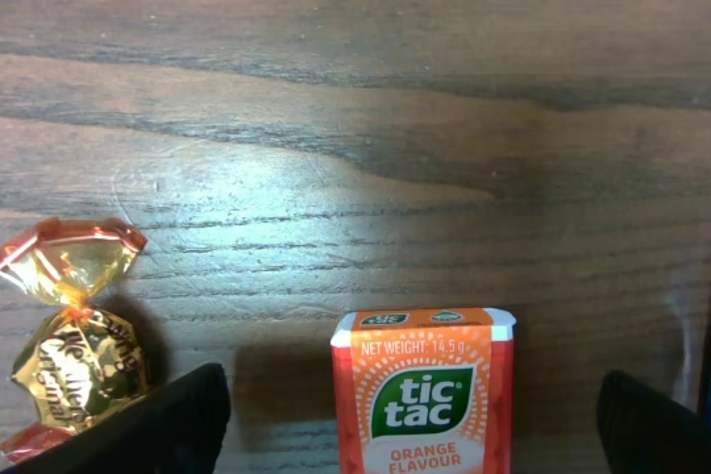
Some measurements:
One statement says the gold-wrapped candy seen at (78, 368) is right of the image centre; another says it is left. Which should be rejected, the second or the first?

The first.

Which half of the photo could be discarded by mistake without losing the gold-wrapped candy seen at (78, 368), right or left?

Right.

